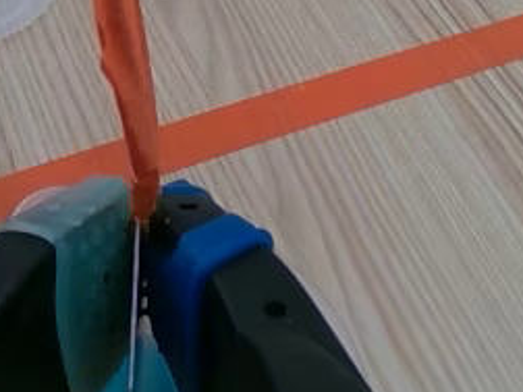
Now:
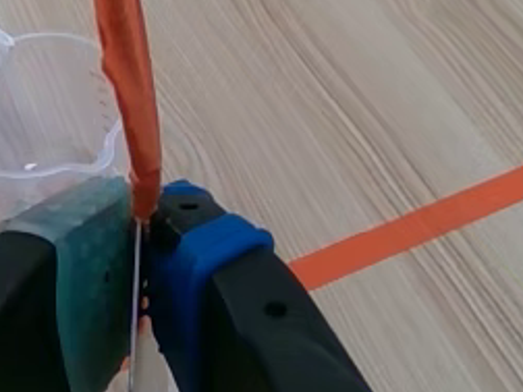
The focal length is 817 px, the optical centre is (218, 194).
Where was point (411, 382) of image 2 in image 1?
[453, 257]
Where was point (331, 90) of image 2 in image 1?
out of view
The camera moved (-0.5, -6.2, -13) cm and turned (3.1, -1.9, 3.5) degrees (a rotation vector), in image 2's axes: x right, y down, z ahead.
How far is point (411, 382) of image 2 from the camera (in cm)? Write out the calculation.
In image 1: (453, 257)
Lens distortion: small
Without the rotation = (453, 257) rotated by (-3.1, 1.9, -3.5) degrees = (489, 287)
Disparity in y = 287 − 382 = -95 px
Pixels from centre = 287 − 194 = 93 px
Depth = (focal length × move down − pixels from centre × move ahead) / disparity = (817 × (-6.2) − 93 × (-13)) / (-95) = (-5065.4 − (-1209)) / (-95) = -3856.4 / (-95) = 40.6 cm
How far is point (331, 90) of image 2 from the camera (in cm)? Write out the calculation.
In image 1: out of view, so can't triangulate
Depth ≈ 50.2 cm
